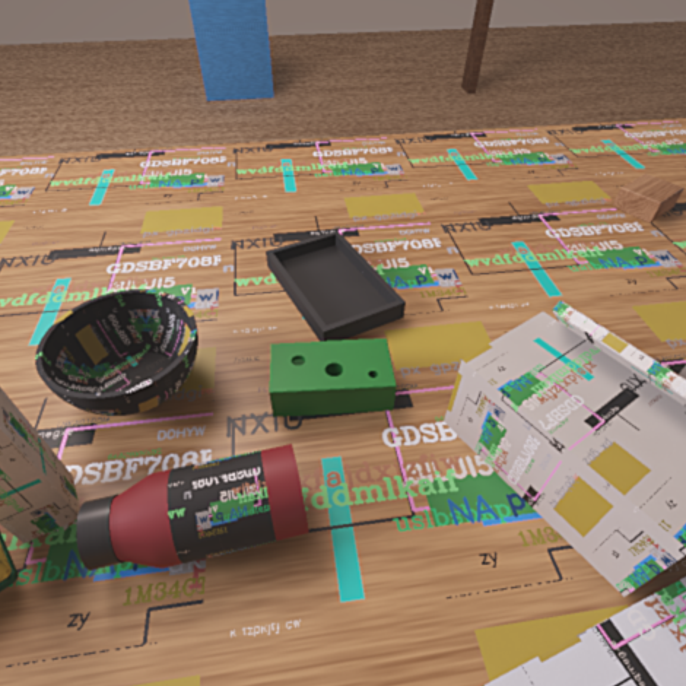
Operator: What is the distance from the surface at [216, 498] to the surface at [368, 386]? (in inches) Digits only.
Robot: 4.1
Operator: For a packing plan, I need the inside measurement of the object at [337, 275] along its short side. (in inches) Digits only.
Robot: 2.2
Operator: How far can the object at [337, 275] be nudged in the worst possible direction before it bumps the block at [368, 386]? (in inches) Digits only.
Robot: 0.7
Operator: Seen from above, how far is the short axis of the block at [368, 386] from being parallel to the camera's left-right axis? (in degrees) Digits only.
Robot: 85
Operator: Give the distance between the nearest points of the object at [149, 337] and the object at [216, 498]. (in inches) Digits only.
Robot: 1.7
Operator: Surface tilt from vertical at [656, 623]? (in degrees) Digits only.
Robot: 90
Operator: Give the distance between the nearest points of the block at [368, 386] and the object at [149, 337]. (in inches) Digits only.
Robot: 1.7
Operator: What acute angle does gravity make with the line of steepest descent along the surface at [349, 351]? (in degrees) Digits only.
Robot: 90
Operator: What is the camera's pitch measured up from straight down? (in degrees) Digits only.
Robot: 44
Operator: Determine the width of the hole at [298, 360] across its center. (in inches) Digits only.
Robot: 0.3
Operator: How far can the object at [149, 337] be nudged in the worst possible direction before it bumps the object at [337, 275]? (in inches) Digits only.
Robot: 3.0
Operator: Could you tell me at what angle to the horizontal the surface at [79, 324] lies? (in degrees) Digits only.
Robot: 80
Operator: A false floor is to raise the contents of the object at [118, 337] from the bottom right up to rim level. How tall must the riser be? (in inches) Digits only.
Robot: 1.5
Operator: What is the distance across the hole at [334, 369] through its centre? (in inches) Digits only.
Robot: 0.4
